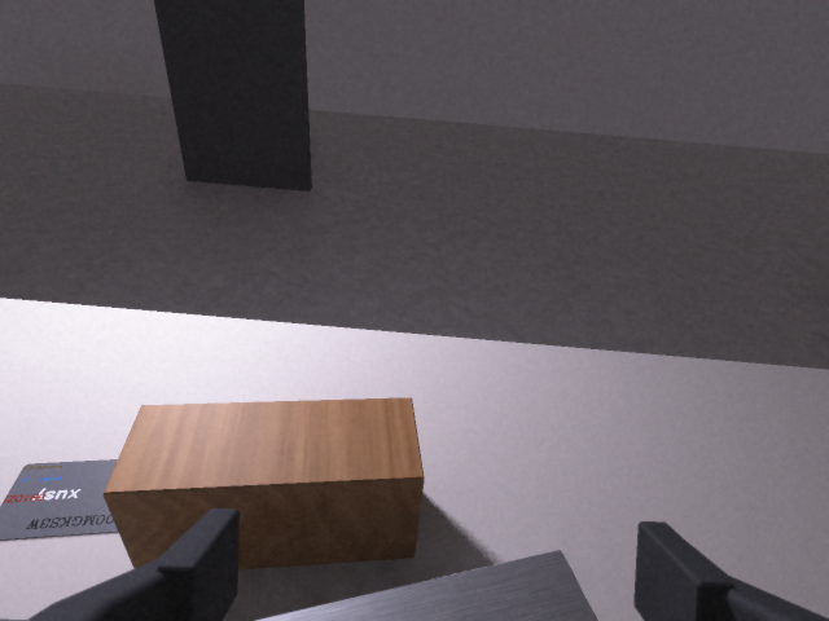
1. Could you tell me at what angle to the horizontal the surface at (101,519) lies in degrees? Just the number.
0
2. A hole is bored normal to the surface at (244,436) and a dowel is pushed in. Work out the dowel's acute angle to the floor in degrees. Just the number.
90
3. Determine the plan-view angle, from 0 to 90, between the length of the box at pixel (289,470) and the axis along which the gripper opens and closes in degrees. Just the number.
7
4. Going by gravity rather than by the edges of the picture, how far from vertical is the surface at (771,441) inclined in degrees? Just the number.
90
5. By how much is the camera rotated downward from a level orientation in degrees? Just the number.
34
